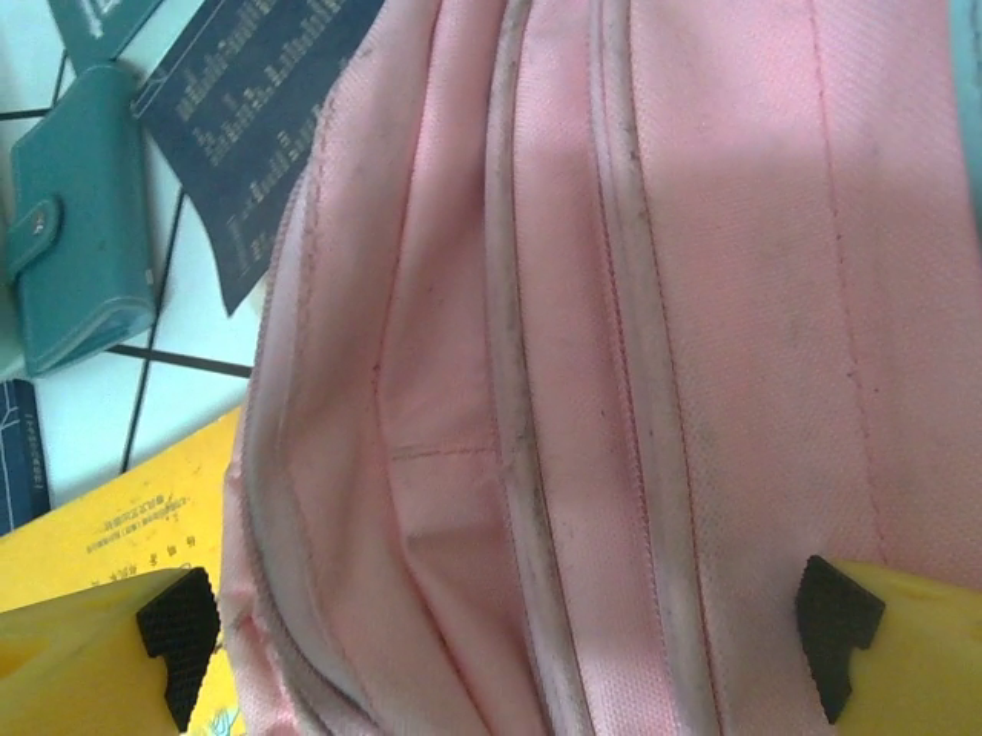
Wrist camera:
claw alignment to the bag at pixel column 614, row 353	right: 2 cm; up: 3 cm
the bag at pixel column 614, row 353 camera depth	10 cm
